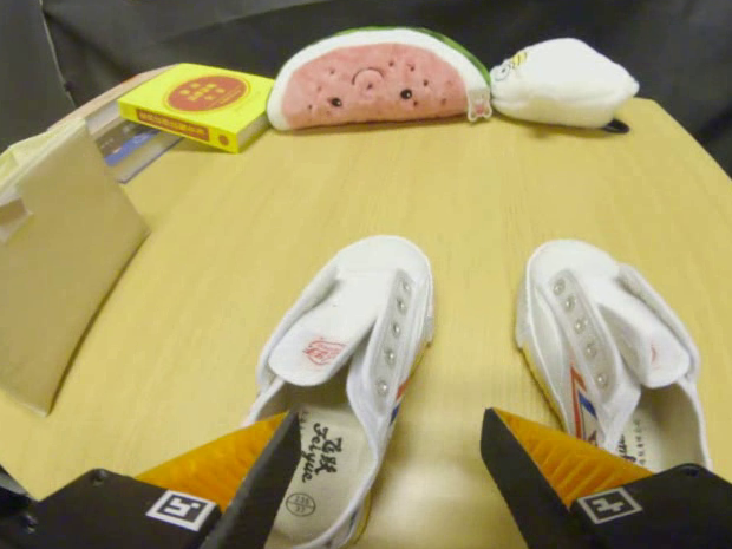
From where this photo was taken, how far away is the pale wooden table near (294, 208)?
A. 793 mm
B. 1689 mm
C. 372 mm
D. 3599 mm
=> C.
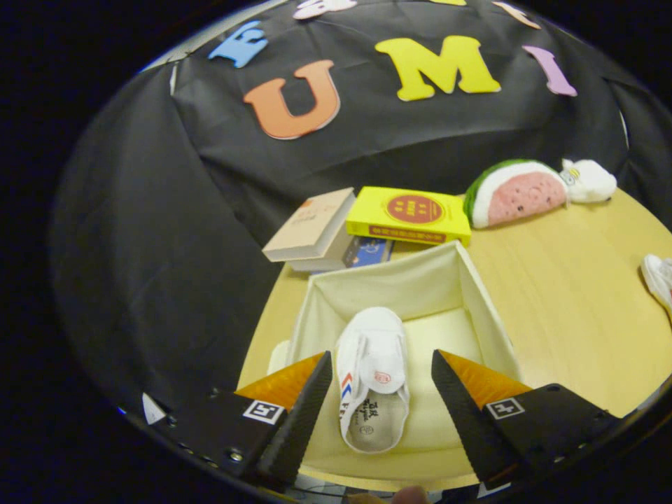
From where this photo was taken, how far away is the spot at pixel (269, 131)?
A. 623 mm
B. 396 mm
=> A.
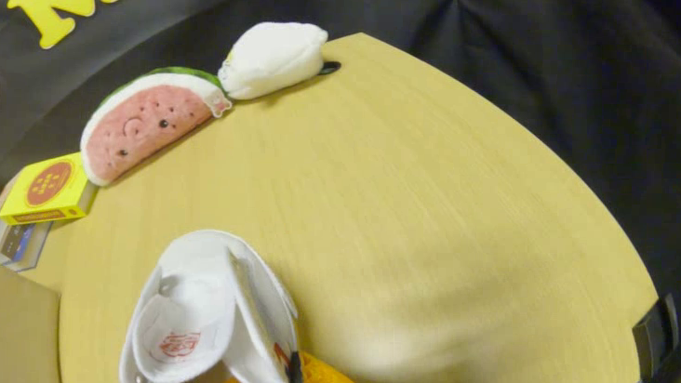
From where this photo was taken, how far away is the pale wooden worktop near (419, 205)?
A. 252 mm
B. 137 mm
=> A.
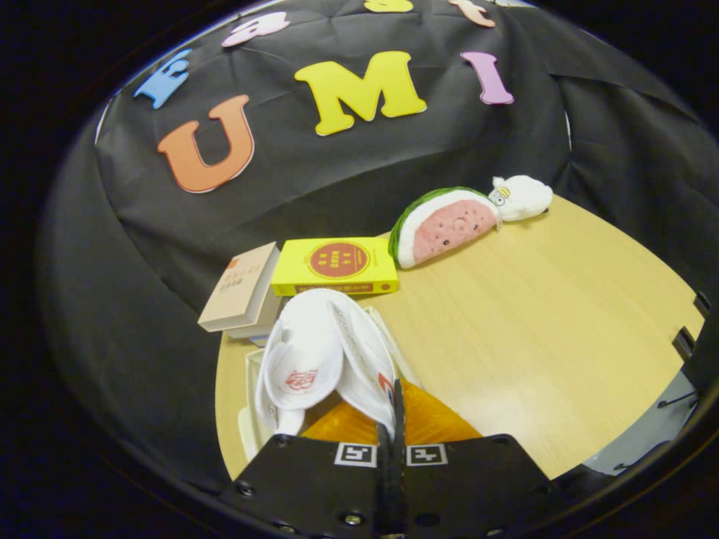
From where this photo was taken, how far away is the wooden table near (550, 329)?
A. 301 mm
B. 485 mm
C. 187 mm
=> A.
